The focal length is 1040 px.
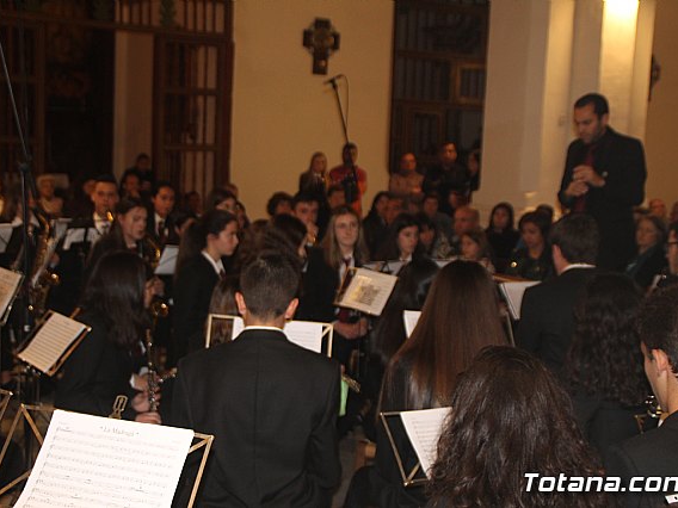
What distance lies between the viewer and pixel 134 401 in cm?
438

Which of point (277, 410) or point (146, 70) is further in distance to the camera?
point (146, 70)

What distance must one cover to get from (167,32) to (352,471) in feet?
23.1

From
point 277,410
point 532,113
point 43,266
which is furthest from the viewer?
point 532,113

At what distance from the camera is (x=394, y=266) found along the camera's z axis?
7027 mm

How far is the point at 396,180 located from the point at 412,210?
1240 mm

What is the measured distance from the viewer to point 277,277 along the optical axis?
11.1 feet

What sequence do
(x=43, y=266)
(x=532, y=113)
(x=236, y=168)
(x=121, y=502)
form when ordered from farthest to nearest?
(x=236, y=168), (x=532, y=113), (x=43, y=266), (x=121, y=502)

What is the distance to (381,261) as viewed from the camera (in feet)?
23.2

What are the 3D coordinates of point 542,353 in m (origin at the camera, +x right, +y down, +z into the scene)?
(0.91, 0.44, 4.62)

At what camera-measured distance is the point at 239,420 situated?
10.6 ft

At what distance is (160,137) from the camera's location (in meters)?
12.5

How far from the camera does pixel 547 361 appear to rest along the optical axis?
4.62 metres

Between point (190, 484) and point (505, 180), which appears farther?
point (505, 180)

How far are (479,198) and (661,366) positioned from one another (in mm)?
8112

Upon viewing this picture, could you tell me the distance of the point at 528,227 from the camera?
799cm

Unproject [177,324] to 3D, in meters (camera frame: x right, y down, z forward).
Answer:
(-0.94, 0.41, 6.00)

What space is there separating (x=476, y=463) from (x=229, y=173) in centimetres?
1074

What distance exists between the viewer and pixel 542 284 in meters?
4.73

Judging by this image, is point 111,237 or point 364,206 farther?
point 364,206

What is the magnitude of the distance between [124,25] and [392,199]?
140 inches

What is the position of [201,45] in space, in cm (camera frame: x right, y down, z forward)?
(-164, -248, 1231)

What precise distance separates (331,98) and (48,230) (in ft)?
21.9
